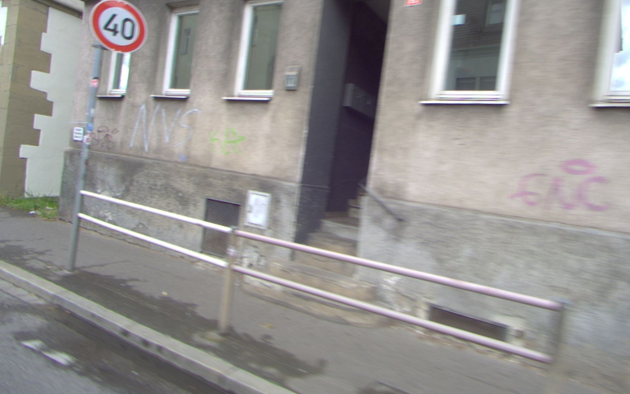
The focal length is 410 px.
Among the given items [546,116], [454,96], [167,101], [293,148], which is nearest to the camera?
[546,116]

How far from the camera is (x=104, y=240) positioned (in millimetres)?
7213

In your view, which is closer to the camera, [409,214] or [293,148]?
[409,214]

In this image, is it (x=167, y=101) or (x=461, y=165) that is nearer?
(x=461, y=165)

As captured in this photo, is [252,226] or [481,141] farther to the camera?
[252,226]

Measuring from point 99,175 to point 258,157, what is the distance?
3.60 metres

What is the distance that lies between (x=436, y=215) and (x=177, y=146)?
165 inches

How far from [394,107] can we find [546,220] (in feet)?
6.15

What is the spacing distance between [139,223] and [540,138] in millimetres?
5899

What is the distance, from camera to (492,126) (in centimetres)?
384

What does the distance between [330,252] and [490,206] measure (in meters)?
2.10

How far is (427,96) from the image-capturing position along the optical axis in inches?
170

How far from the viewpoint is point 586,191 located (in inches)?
134

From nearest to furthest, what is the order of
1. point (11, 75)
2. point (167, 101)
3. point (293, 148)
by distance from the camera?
1. point (293, 148)
2. point (167, 101)
3. point (11, 75)

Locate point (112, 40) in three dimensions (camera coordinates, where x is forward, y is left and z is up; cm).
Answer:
(507, 238, 178)

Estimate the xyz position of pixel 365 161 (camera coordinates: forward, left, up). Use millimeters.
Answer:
(6889, -857, 576)

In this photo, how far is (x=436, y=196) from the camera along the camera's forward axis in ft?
13.6

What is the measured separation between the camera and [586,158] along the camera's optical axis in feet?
11.2

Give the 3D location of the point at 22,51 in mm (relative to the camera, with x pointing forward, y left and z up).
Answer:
(9883, 6591, 3177)

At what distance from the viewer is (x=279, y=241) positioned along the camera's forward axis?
5.26 metres

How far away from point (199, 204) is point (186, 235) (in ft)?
1.68

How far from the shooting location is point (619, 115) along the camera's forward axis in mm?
3267

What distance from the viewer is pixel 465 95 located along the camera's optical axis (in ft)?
13.8
